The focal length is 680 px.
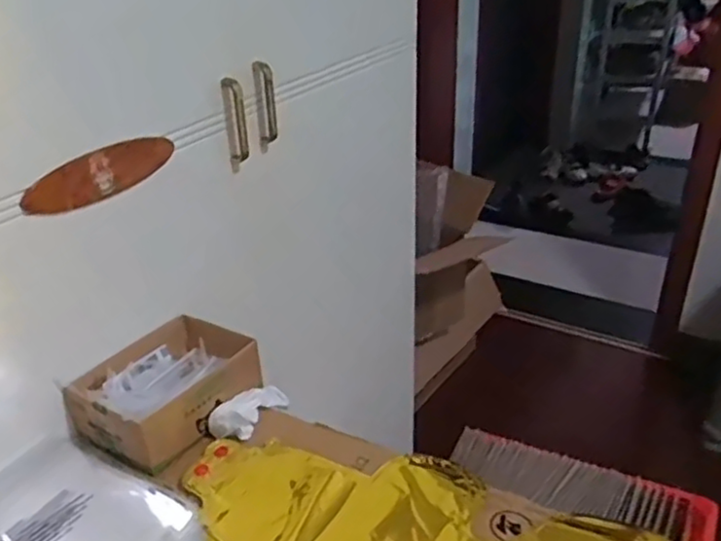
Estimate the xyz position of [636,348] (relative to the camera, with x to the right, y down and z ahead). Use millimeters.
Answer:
(885, 256, 2259)

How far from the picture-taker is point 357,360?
1571mm

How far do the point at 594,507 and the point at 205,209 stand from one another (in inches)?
36.58

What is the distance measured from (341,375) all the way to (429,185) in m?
0.554

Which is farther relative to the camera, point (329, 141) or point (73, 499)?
point (329, 141)

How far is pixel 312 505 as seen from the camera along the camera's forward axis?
2.066 feet

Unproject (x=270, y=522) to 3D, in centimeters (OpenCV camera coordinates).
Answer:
(-8.4, 23.5, 61.6)

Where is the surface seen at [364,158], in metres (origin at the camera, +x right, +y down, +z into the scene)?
(0.005, -0.210, 1.309)

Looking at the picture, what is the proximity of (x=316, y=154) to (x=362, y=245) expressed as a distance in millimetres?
231

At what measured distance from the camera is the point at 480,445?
1.062m

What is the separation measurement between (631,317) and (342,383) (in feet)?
4.938

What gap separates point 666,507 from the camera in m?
1.002

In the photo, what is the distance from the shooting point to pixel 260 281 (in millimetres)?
1477

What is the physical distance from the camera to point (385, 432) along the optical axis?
161.9 cm

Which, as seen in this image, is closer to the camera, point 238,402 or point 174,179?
point 238,402

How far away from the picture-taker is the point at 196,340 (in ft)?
2.730

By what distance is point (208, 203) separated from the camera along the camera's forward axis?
1.430 meters

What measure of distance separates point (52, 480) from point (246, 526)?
0.801 feet

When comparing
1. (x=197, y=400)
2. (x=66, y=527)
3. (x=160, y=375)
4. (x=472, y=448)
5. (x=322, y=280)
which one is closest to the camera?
(x=66, y=527)

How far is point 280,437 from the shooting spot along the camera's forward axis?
0.727 meters

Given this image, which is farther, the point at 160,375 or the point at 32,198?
the point at 160,375

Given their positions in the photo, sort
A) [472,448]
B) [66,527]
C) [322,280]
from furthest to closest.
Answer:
1. [322,280]
2. [472,448]
3. [66,527]

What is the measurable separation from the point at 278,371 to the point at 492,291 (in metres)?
0.942
